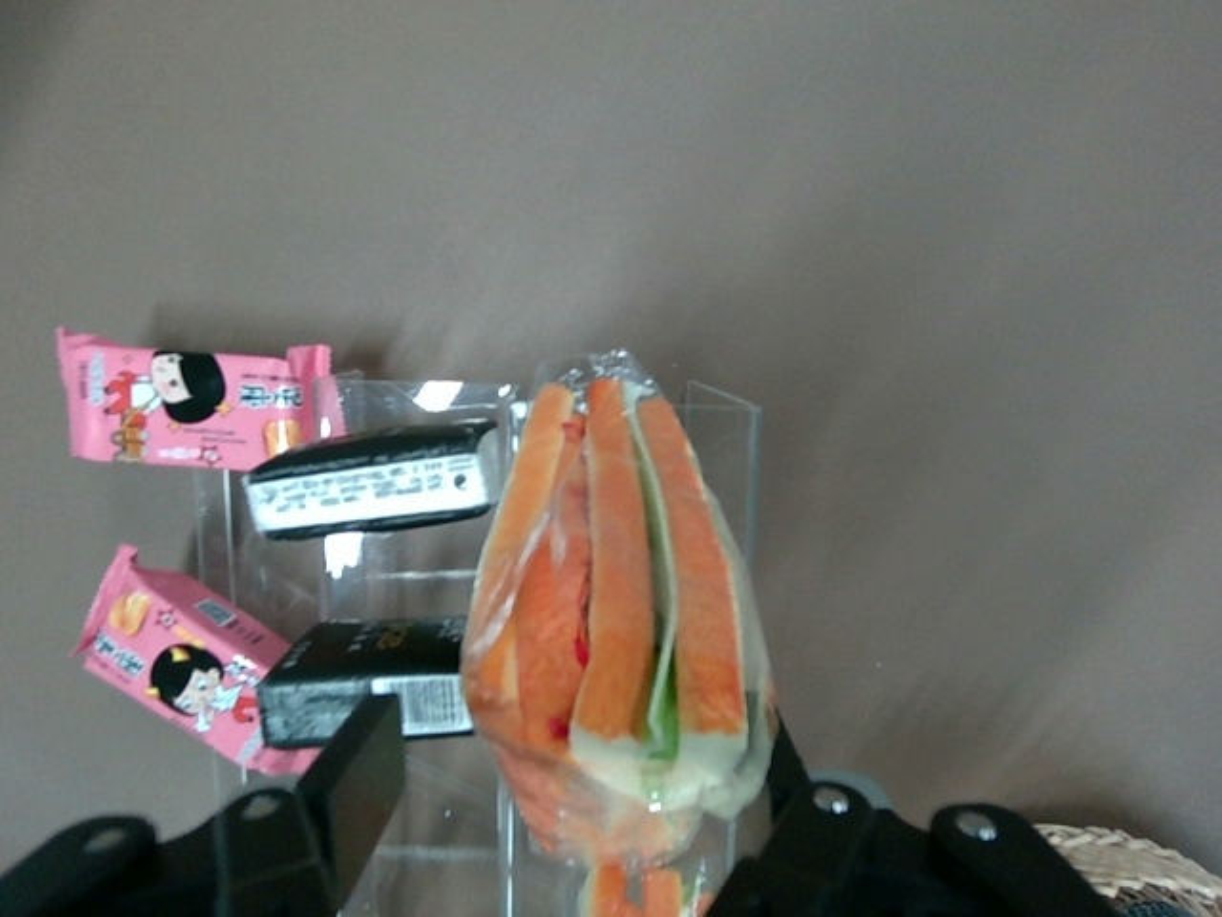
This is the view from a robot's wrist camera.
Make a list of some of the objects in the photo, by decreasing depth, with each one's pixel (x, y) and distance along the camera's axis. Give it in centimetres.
clear plastic organizer: [455, 843]; 40.2 cm
woven basket: [1127, 870]; 35.1 cm
pink snack package: [163, 639]; 31.6 cm
pink snack package: [147, 405]; 30.1 cm
black snack package: [310, 692]; 24.0 cm
black snack package: [409, 476]; 23.0 cm
plastic-wrapped sandwich: [615, 667]; 12.5 cm

